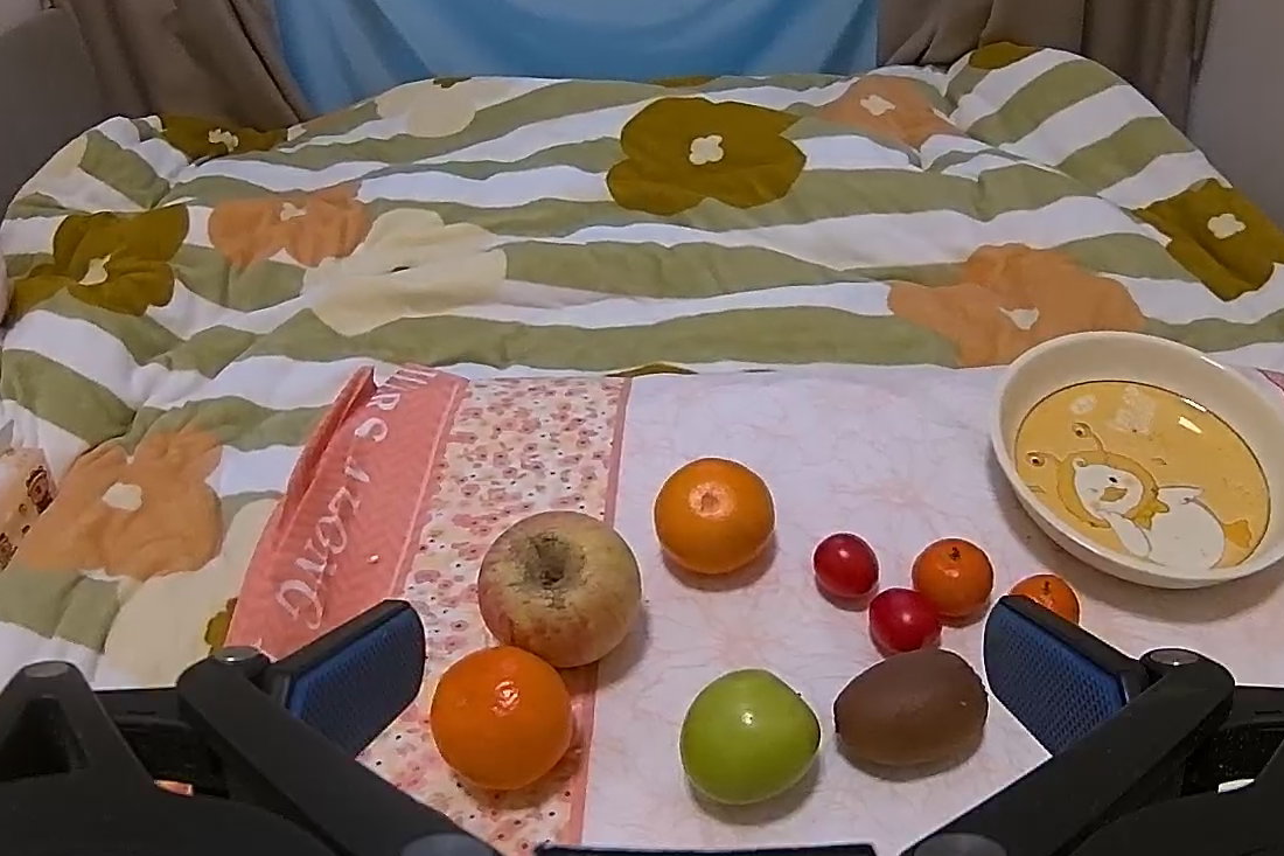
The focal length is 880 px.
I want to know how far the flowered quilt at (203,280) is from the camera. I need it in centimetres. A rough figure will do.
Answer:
98
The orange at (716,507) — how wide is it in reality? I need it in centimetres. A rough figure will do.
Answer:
6
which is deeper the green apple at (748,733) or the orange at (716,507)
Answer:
orange
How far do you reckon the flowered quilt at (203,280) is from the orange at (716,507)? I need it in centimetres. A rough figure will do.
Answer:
88
